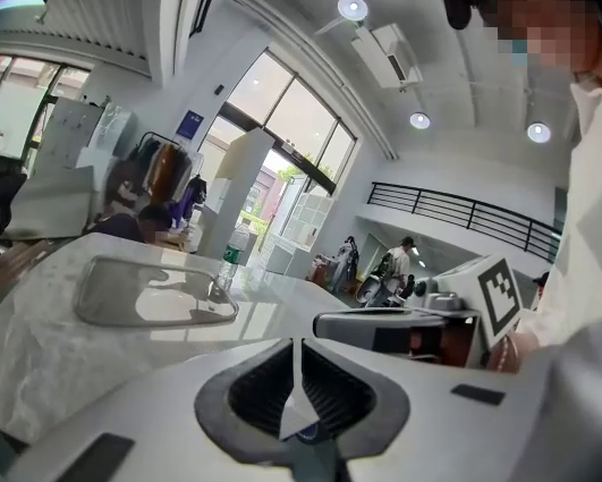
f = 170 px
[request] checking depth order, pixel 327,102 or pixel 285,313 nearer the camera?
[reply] Pixel 285,313.
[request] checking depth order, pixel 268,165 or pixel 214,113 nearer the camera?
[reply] Pixel 214,113.
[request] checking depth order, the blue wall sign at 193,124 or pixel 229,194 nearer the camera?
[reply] Pixel 229,194.
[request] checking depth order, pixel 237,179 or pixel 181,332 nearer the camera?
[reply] Pixel 181,332.
